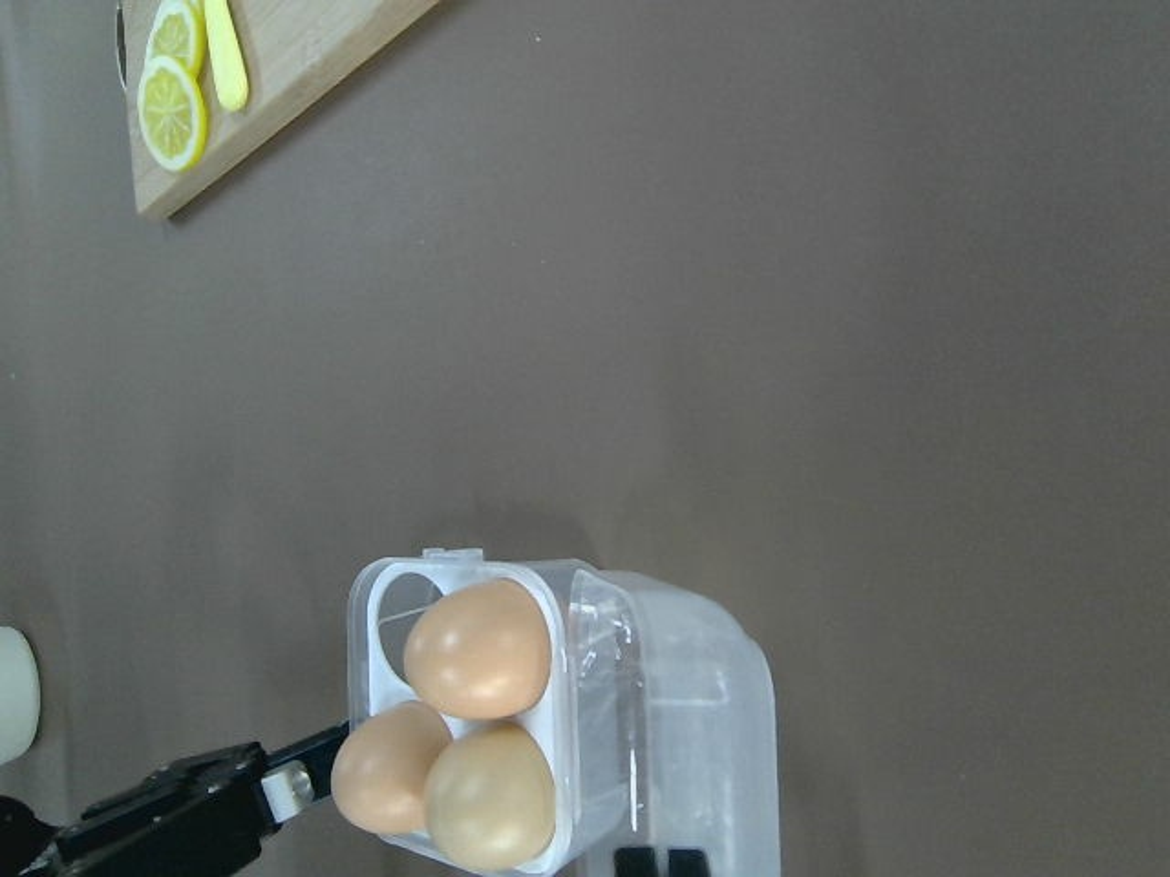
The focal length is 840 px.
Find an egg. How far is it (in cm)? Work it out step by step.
Position in the image: (478, 647)
Edges: (477, 585), (477, 718)
Size in pixels = 718 − 585 = 133 px
True size ≈ 4.0 cm
Depth = focal length × true size ÷ size in pixels = 840 × 4.0 ÷ 133 = 25.3 cm
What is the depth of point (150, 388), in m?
0.520
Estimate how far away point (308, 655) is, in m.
0.409
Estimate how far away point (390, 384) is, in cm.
37.1
